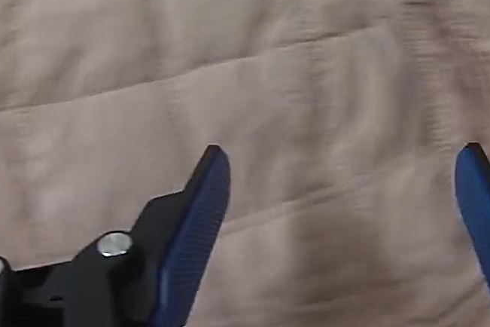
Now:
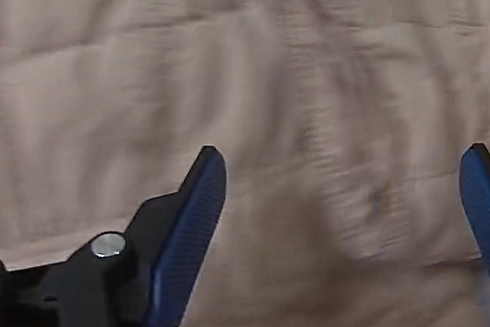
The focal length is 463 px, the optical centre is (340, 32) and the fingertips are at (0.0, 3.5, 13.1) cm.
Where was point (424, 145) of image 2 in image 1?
out of view
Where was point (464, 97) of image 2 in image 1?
out of view
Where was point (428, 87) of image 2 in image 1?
out of view
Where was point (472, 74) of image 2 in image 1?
out of view
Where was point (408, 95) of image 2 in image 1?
out of view
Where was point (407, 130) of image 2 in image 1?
out of view
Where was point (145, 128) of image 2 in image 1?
[303, 125]
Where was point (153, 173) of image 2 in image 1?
[313, 163]
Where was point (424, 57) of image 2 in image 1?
out of view
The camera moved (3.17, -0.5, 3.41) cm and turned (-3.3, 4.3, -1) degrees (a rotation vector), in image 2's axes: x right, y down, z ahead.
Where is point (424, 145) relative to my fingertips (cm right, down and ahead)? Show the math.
In image 1: out of view, so can't triangulate
Estimated depth ~ 15.6 cm
Right of the camera ~ 2.9 cm
Down from the camera ~ 4.0 cm
From the fingertips = (right, down, depth) - fingertips = (2.9, 4.0, 15.6) - (0.0, 3.5, 13.1) = (2.9, 0.5, 2.5) cm
Between the fingers? no
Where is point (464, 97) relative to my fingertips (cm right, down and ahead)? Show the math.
In image 1: out of view, so can't triangulate
Estimated depth ~ 17.1 cm
Right of the camera ~ 4.7 cm
Down from the camera ~ 2.5 cm
From the fingertips = (right, down, depth) - fingertips = (4.7, 2.5, 17.1) - (0.0, 3.5, 13.1) = (4.7, -1.0, 4.0) cm
Between the fingers? no
